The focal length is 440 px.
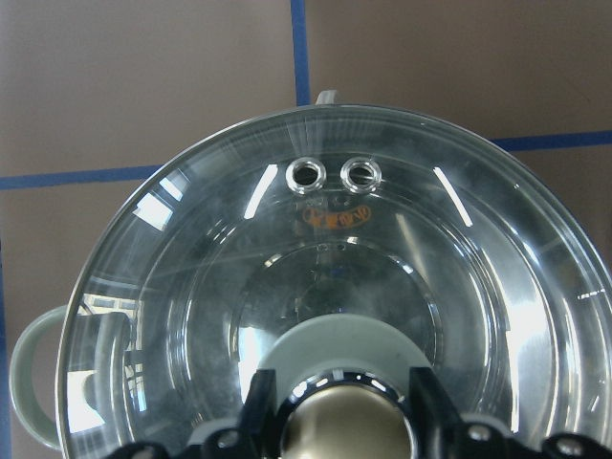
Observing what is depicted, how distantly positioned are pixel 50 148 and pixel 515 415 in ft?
1.155

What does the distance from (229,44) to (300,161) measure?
177 mm

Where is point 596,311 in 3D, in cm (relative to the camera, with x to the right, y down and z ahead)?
(11.4, 3.4, 17.6)

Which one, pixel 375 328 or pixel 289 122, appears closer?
pixel 375 328

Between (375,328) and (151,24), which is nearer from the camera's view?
(375,328)

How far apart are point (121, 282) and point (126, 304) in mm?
11

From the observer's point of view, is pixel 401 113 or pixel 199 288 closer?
pixel 401 113

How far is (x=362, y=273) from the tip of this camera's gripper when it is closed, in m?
0.081

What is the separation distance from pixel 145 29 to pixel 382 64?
7.08 inches

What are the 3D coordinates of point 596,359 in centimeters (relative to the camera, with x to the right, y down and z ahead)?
(11.7, 5.5, 18.1)

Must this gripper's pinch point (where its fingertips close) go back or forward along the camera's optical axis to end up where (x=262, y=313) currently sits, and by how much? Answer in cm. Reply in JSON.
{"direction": "forward", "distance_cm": 7.6}

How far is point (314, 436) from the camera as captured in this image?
123 mm

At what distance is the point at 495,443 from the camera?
0.106 meters

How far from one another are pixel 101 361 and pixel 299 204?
0.363 feet

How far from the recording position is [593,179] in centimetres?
31.3

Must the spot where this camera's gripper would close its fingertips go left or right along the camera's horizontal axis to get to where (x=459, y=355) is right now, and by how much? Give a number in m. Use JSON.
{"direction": "right", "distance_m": 0.061}

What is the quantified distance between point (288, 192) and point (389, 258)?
6.2 centimetres

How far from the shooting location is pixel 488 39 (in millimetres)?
319

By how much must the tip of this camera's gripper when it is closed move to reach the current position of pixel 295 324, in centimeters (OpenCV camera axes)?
(-2.0, -0.7, 8.1)

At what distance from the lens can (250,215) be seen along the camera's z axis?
0.690 feet

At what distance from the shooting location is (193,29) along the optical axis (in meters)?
0.330

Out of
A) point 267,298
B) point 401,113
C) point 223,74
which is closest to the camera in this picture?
point 401,113

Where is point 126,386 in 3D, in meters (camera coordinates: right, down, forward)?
(-0.082, 0.071, 0.196)

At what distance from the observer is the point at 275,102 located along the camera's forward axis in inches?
12.83

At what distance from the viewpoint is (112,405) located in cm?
19.2

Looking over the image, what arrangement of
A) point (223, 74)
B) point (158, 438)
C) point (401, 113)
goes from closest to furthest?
point (401, 113)
point (158, 438)
point (223, 74)

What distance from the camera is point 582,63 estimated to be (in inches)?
12.43
